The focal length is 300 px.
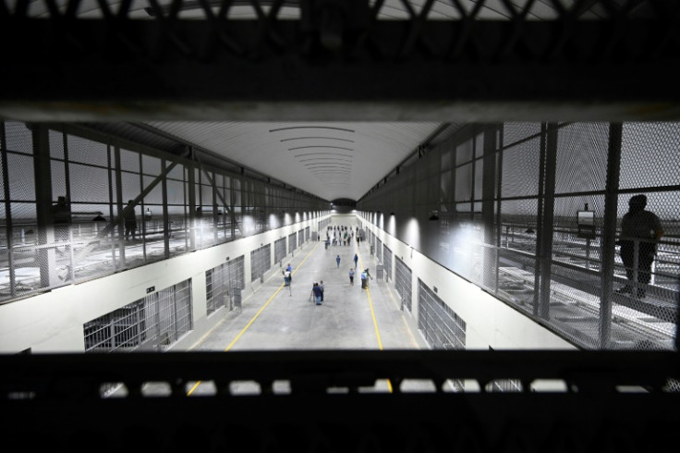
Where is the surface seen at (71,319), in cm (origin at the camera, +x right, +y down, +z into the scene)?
(-704, 244, 780)

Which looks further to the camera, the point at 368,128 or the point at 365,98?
the point at 368,128

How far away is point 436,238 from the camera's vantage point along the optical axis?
11.0m

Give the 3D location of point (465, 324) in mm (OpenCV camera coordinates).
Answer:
(3739, 2911, 8883)

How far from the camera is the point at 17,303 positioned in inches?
258

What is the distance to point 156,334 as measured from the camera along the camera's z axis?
457 inches

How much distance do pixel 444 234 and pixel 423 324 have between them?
487 cm

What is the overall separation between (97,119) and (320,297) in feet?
54.6

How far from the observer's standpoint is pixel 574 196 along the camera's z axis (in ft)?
16.5

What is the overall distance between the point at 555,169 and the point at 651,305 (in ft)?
8.47

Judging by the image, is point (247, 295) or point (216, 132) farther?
point (247, 295)

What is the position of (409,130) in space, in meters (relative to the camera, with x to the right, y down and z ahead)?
(2.82, -3.86, 12.01)

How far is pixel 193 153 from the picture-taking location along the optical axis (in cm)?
1412

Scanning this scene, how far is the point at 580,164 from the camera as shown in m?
4.87

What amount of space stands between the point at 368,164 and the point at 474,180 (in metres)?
14.3

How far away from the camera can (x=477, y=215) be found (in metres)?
8.55

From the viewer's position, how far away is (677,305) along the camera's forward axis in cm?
363

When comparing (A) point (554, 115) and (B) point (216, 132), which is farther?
(B) point (216, 132)

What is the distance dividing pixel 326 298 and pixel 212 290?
23.1ft

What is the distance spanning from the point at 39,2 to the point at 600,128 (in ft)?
33.6

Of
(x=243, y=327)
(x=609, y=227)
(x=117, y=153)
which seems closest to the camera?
(x=609, y=227)

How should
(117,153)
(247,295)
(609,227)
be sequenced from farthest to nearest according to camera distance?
1. (247,295)
2. (117,153)
3. (609,227)

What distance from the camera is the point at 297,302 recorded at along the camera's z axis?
18656 millimetres
